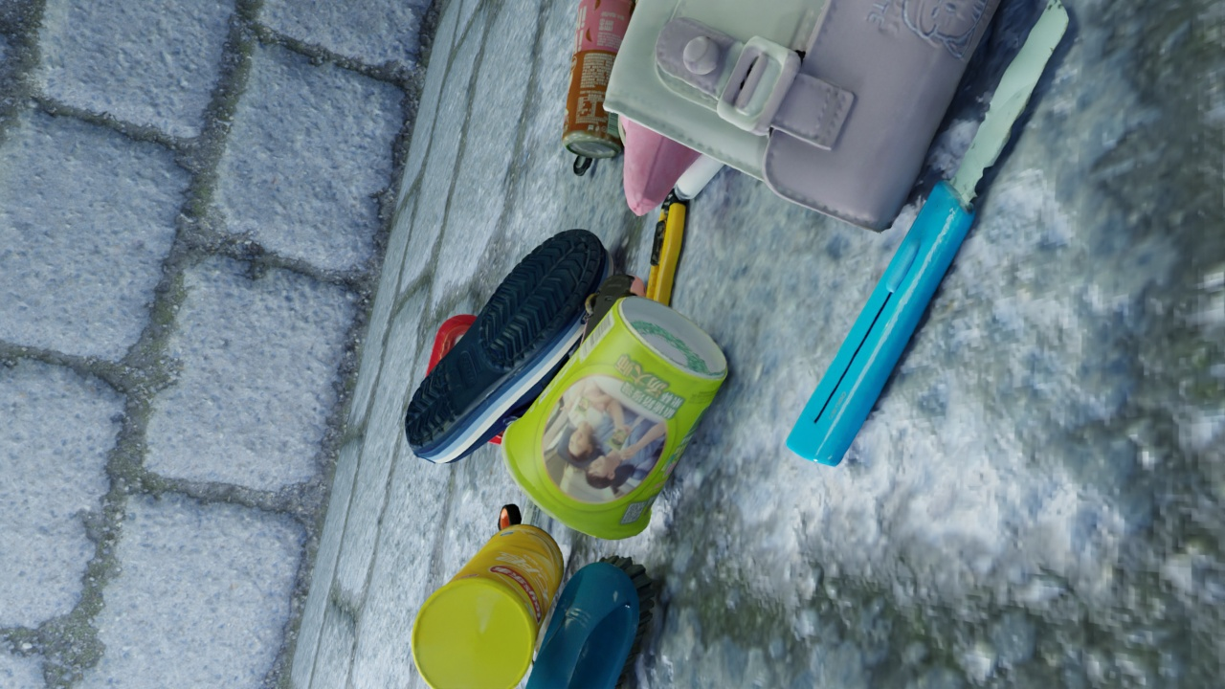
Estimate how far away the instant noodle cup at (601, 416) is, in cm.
55.0
